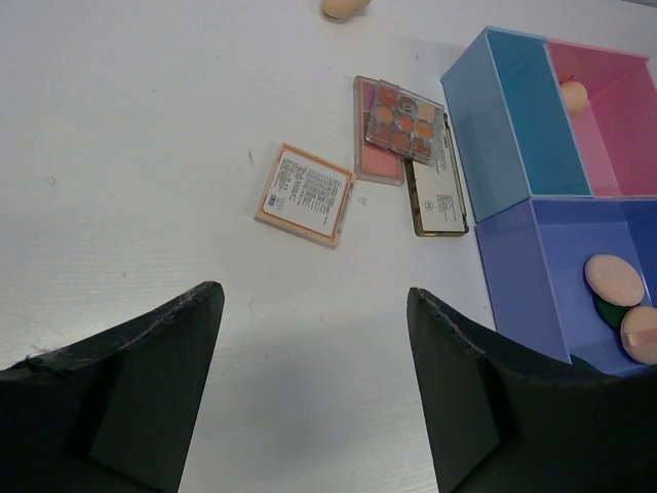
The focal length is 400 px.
### If I'm looking through this camera, how far away is the green disc @ (613, 311)? Measure in m. Format: JSON
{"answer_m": 0.405}

### For this image, determine the depth of the spot at pixel (369, 384). Measure in m. Format: JSON
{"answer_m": 0.315}

### Could you estimate how far the spot at pixel (647, 157) is from the camera? Measure in m. Format: JSON
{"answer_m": 0.444}

### am i right that the spot at pixel (169, 104) is further from camera than the spot at pixel (73, 419)
Format: JSON
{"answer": true}

